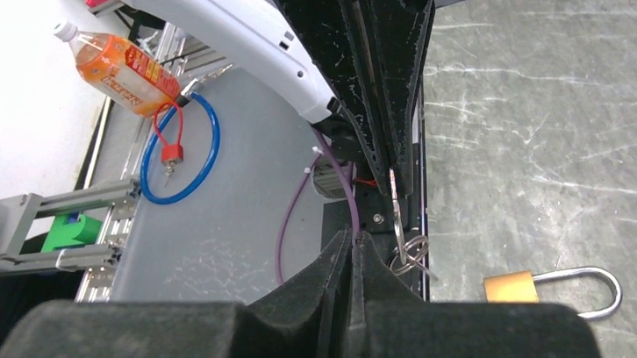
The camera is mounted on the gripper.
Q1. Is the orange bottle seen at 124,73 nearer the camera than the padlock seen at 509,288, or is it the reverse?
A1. padlock

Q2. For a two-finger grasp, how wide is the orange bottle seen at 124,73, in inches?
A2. 3.9

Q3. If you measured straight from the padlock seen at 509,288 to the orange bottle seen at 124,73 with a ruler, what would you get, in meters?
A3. 0.687

